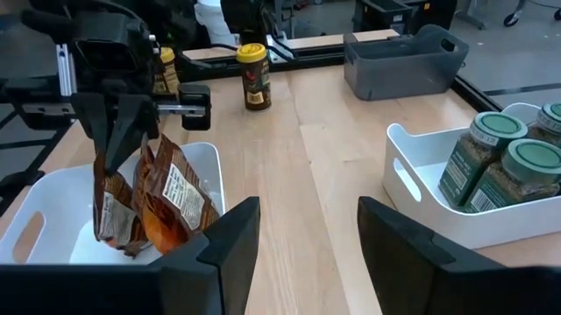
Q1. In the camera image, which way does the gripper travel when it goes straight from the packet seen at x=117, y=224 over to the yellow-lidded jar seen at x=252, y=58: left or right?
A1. Right.

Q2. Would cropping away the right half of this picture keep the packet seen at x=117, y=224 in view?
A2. Yes.

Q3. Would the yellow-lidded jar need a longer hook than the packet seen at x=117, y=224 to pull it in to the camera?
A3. Yes.

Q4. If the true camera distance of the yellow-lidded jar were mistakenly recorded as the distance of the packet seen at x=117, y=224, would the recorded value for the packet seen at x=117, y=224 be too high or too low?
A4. Too high.

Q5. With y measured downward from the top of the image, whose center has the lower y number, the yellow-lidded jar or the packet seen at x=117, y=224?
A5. The yellow-lidded jar.

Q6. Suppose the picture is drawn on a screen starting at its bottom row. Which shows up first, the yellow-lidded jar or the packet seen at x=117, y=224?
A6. The packet.

